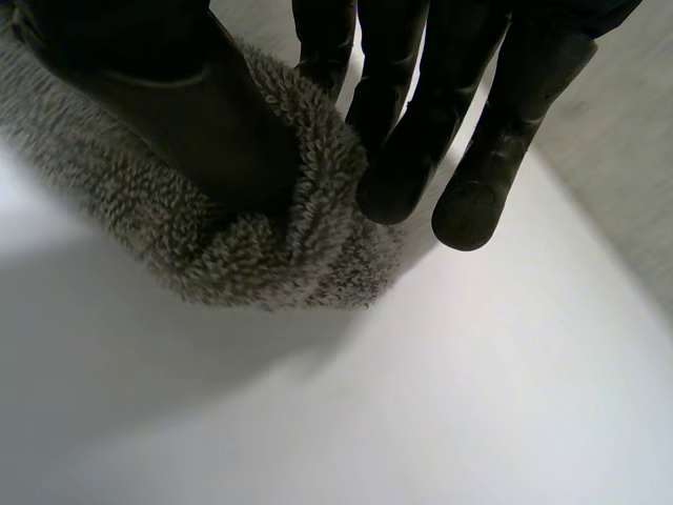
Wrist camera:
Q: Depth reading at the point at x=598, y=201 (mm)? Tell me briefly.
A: About 561 mm from the camera.
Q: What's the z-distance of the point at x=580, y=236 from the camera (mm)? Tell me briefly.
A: 532 mm or so.
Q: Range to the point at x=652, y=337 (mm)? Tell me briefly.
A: It's about 507 mm away.
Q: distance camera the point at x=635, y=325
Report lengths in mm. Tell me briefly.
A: Close to 500 mm.
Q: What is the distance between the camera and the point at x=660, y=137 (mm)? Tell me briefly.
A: I'd estimate 505 mm.
